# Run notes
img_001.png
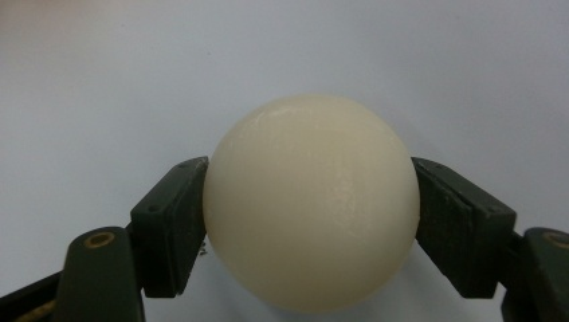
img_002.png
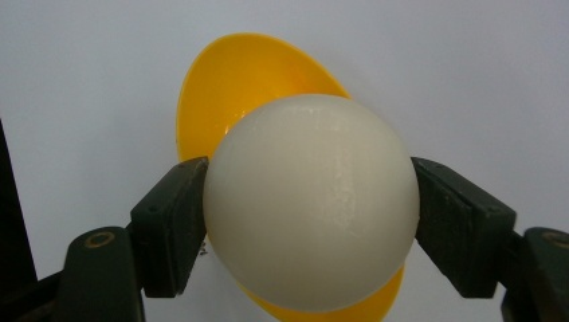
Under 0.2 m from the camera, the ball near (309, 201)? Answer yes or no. yes
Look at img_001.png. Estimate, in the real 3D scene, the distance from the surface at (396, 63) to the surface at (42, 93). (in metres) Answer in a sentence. The segment joining the surface at (396, 63) and the surface at (42, 93) has a length of 0.155 m.
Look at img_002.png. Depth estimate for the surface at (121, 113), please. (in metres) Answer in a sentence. The surface at (121, 113) has a depth from the camera of 0.183 m.
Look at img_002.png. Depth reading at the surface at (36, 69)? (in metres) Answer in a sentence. The camera is separated from the surface at (36, 69) by 0.193 m.
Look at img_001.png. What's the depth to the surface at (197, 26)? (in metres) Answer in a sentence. The estimated depth of the surface at (197, 26) from the camera is 0.127 m.
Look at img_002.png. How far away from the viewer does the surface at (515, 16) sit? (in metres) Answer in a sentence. The surface at (515, 16) sits 0.176 m from the camera.
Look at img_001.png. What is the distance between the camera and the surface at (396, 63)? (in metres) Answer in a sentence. Along the camera's viewing axis, the surface at (396, 63) is 0.117 m out.
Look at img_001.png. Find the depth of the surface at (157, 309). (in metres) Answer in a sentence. The camera sees the surface at (157, 309) at a depth of 0.115 m.
